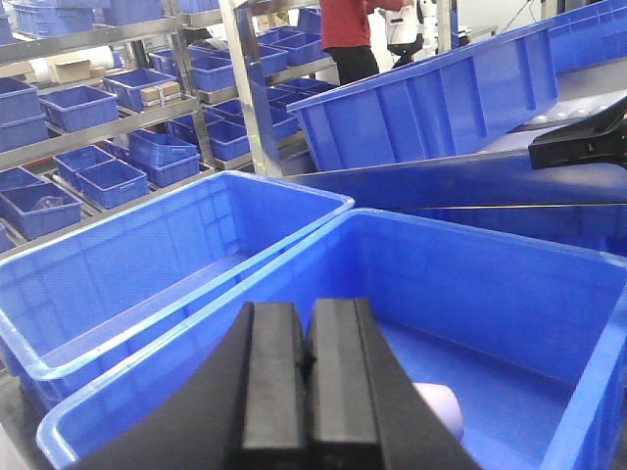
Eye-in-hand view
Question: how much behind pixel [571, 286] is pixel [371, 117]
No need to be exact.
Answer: Close to 364 mm.

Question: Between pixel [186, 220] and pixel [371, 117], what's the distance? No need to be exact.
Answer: About 361 mm apart.

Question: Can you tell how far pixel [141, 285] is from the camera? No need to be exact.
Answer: About 786 mm from the camera.

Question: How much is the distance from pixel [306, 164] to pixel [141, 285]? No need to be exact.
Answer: roughly 381 mm

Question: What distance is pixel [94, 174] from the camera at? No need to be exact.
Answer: Looks like 2279 mm.

